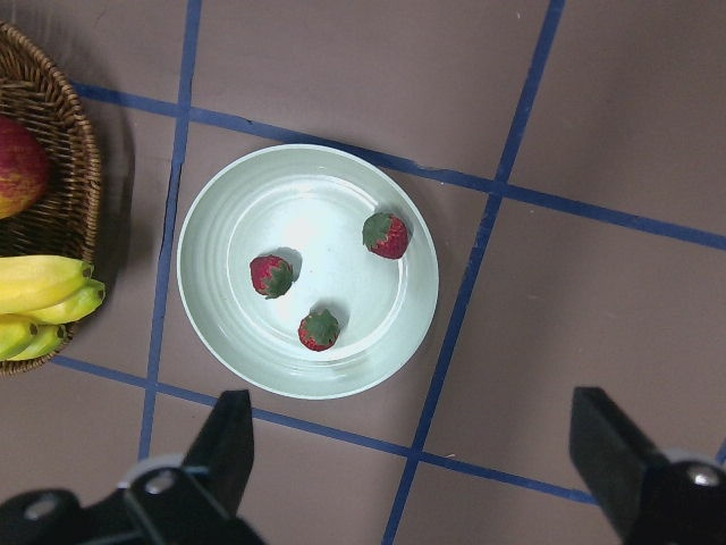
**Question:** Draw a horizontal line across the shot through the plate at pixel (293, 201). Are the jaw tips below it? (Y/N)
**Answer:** Y.

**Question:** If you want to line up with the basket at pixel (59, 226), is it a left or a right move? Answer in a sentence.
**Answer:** To center on the basket at pixel (59, 226), the arm must translate left.

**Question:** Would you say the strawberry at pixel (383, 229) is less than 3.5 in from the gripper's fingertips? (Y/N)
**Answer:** N

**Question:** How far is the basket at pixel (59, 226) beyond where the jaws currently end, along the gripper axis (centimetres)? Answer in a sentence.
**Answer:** In the pointing direction, the distance still to close between the jaws and the basket at pixel (59, 226) is 26.3 cm.

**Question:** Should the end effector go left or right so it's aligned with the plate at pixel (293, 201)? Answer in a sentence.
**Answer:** Aligning the TCP with the plate at pixel (293, 201) requires a shift to the left.

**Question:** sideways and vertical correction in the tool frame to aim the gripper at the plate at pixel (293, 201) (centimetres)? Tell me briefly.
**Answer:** Shift 7.6 cm to the left and 4.0 cm up.

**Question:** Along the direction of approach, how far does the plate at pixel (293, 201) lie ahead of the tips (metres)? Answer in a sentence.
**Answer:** Along the tool axis, the plate at pixel (293, 201) sits beyond the tool tip by 0.248 m.

